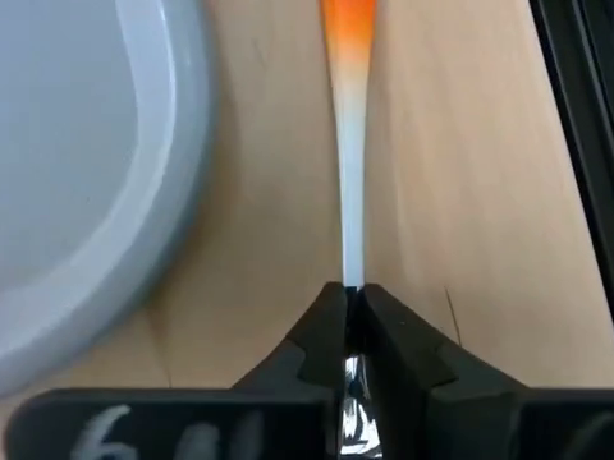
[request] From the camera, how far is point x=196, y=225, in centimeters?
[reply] 10.3cm
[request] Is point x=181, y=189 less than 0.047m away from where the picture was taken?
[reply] nope
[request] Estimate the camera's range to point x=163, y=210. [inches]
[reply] 3.8in
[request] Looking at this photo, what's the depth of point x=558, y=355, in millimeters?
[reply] 113mm
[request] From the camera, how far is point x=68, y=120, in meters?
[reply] 0.096m
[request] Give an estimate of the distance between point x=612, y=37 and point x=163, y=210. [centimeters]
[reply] 13.0cm
